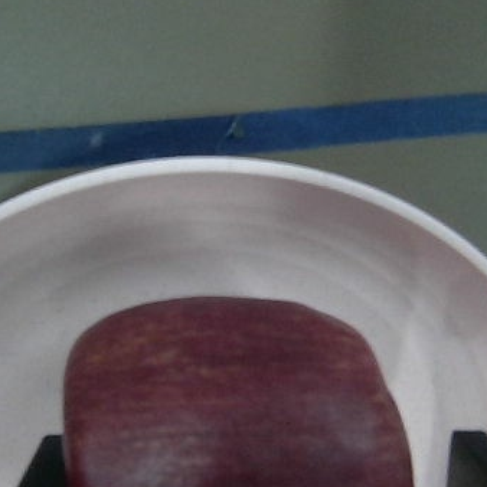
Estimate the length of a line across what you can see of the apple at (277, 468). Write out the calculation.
Physical span ≈ 6.3 cm
Edges: (66, 468), (411, 468)
Span in pixels = 411 - 66 = 345 px
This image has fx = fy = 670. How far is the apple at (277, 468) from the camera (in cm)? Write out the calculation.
Depth = focal length · physical span / span in pixels = 670 · 6.3 / 345 = 12.2 cm
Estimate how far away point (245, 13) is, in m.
0.156
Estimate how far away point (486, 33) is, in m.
0.162
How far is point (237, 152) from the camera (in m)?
0.168
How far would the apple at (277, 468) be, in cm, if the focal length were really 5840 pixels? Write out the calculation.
Depth = focal length · physical span / span in pixels = 5840 · 6.3 / 345 = 106.6 cm
